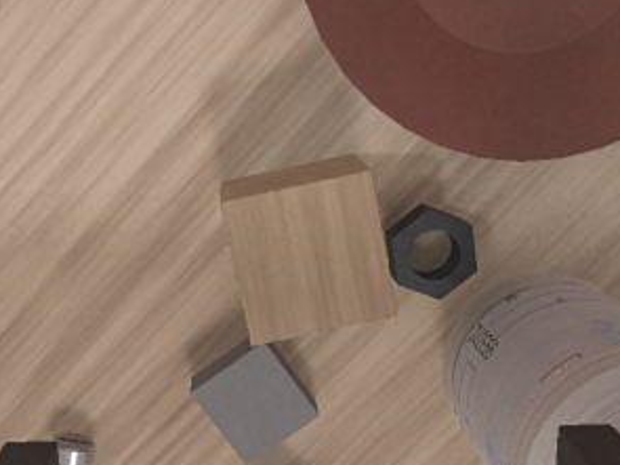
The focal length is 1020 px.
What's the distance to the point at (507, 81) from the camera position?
32.2 centimetres.
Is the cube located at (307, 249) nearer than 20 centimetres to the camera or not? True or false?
False.
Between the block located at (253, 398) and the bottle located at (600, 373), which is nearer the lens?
The bottle.
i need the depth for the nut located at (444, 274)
33.0 centimetres.
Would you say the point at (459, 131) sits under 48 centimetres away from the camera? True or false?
True.
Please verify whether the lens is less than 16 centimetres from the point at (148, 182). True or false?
False.
